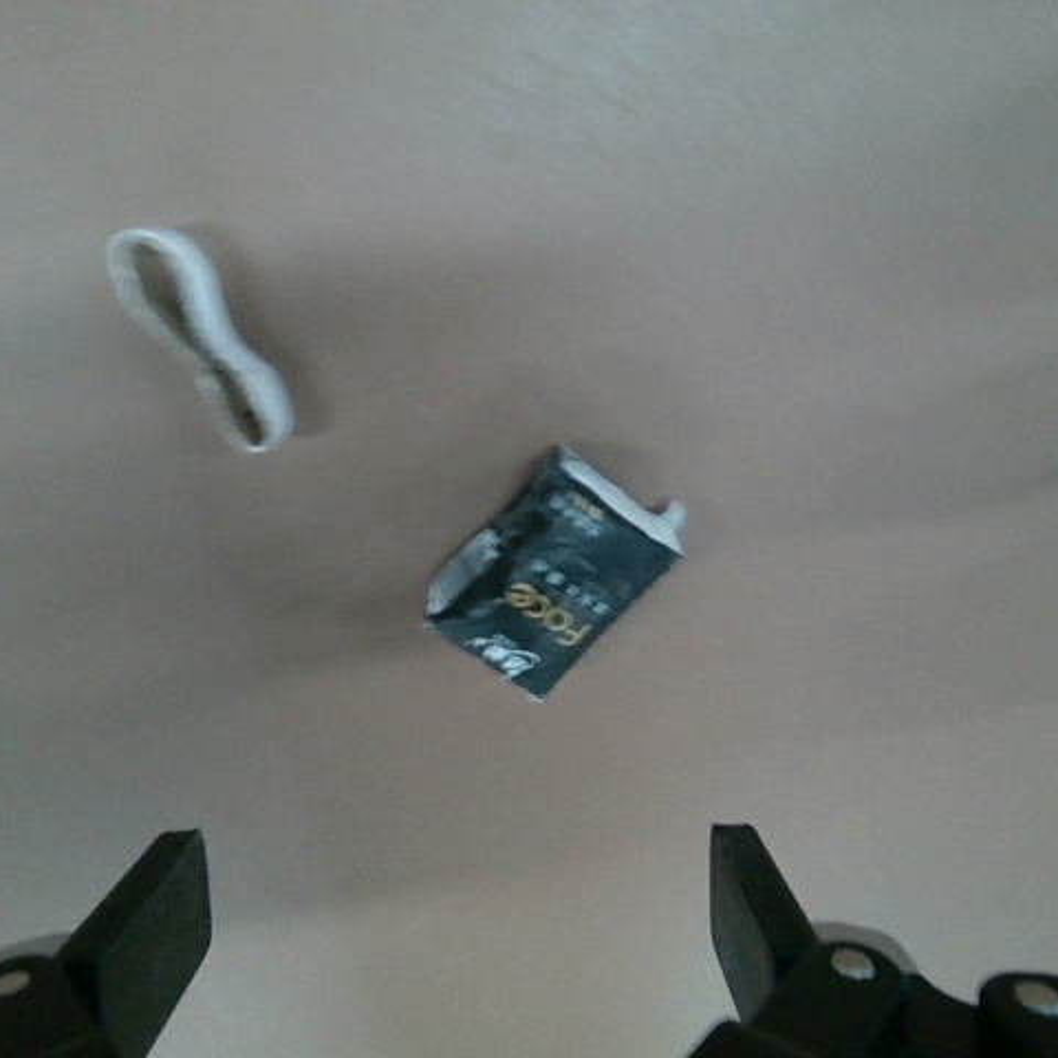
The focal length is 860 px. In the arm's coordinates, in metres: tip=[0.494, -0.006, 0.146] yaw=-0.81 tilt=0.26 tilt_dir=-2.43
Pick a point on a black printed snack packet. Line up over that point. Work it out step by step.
Black printed snack packet: pixel (534, 589)
Where the gripper would land: (485, 563)
Gap right in the picture ≈ 0.016 m
Gap up in the picture ≈ -0.007 m
Picture right, in the arm's axes = (cos(yaw), sin(yaw)) = (cos(-0.81), sin(-0.81)) = (0.689, -0.724)
Picture up, in the arm's axes = (-sin(yaw), cos(yaw)) = (0.724, 0.689)
Move = gap right × picture right + gap up × picture up = 0.016 × (0.689, -0.724) + (-0.007) × (0.724, 0.689) = (0.006, -0.016) m
Goal = tip + move = (0.494, -0.006) + (0.006, -0.016) = (0.500, -0.022) m
Length of the move = √(0.006² + (-0.016)²) = 0.017 m
Lined up before moving (within 0.02 m)? 0.017 < 0.02, so yes
